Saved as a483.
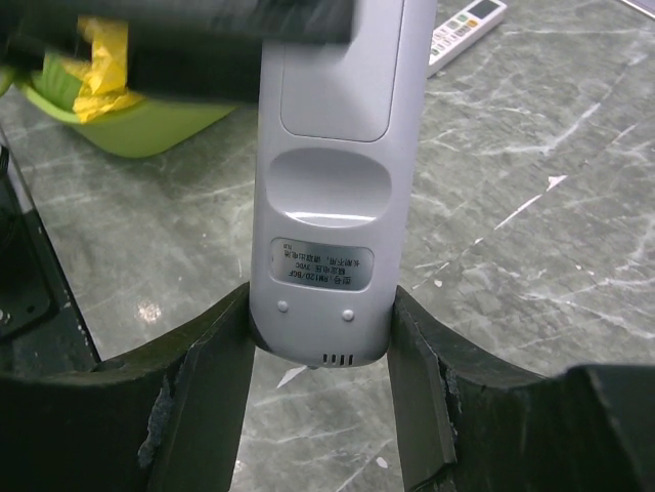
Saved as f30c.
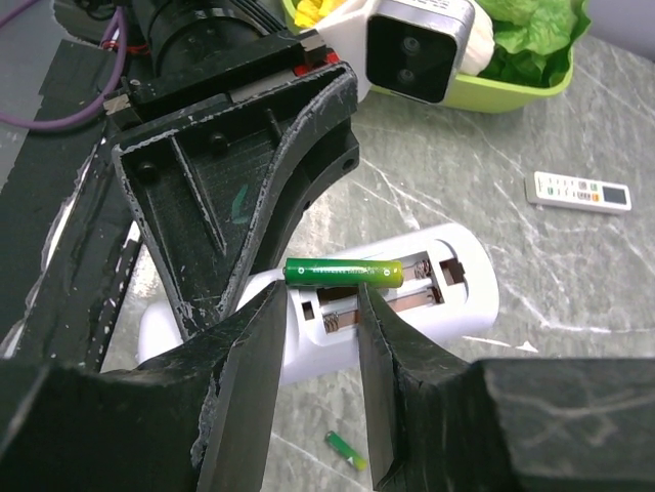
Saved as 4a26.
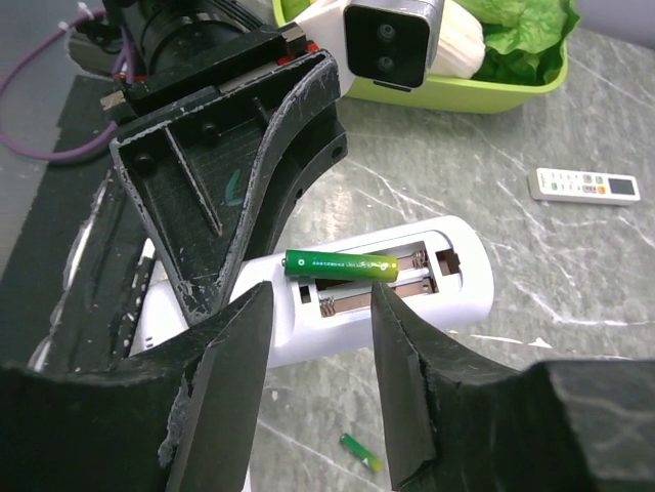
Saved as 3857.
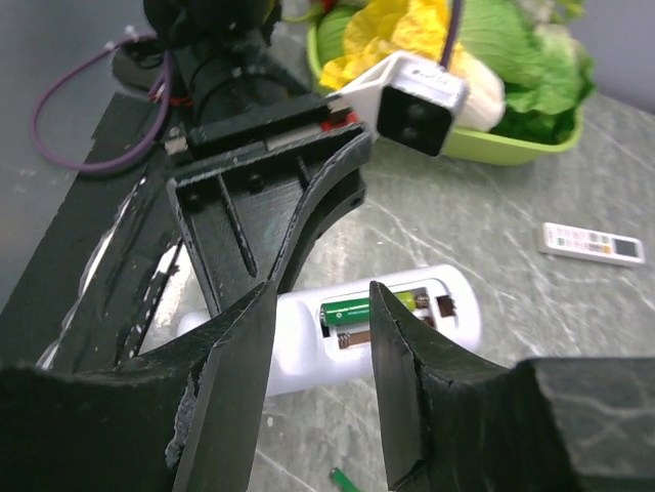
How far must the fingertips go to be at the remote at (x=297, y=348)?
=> 4.1 centimetres
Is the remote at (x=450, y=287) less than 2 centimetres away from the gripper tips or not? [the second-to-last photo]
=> no
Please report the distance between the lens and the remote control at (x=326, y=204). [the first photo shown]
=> 10.8 centimetres
